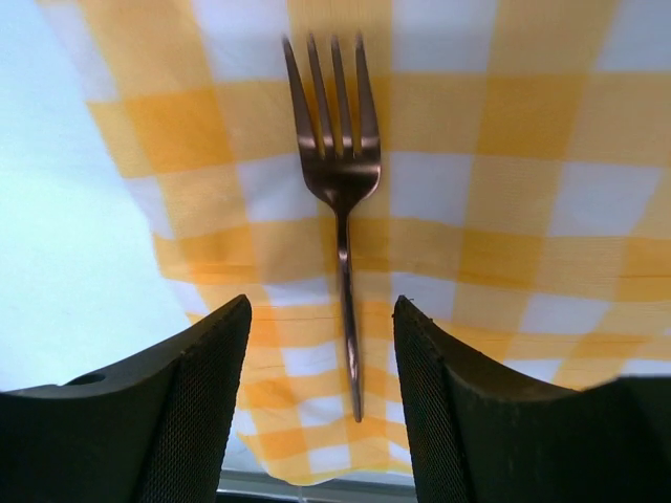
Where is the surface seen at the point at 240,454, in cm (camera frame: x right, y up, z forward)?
(-7.4, -15.4, 31.8)

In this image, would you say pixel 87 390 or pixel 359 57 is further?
pixel 359 57

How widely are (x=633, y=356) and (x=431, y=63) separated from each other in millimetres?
158

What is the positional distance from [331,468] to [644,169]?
0.248 metres

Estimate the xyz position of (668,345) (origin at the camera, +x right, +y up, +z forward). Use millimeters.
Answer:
(141, -38, 172)

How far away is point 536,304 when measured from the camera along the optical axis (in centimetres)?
16.6

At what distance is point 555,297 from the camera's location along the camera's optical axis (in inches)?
6.38

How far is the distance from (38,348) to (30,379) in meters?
0.047

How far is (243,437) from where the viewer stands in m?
0.250

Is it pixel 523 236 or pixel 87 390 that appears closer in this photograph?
pixel 87 390

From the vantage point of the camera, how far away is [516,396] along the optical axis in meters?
0.060

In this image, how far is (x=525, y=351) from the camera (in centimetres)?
18.5

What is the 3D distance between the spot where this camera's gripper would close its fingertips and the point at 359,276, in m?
0.027

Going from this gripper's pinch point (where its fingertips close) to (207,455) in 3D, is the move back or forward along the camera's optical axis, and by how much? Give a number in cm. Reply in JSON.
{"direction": "back", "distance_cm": 4.8}

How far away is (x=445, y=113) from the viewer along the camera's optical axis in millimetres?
122

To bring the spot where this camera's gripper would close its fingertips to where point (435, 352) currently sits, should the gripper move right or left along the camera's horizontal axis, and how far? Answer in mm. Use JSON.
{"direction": "right", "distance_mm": 28}

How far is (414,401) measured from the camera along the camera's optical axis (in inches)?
4.16

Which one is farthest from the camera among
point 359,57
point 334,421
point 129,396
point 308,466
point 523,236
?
point 308,466

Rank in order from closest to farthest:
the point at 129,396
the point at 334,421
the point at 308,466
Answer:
the point at 129,396, the point at 334,421, the point at 308,466

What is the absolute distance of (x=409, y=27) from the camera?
107 mm

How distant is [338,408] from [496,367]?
17.0 centimetres

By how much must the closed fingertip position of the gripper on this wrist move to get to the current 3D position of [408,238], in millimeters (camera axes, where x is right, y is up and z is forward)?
(33, 23, 6)

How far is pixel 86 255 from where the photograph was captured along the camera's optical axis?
7.36 inches

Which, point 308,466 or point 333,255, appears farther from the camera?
point 308,466

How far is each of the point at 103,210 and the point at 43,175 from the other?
2.4cm

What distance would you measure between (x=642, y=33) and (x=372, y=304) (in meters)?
0.125

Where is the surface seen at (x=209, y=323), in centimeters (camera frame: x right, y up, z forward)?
(-3.5, -1.9, 11.3)
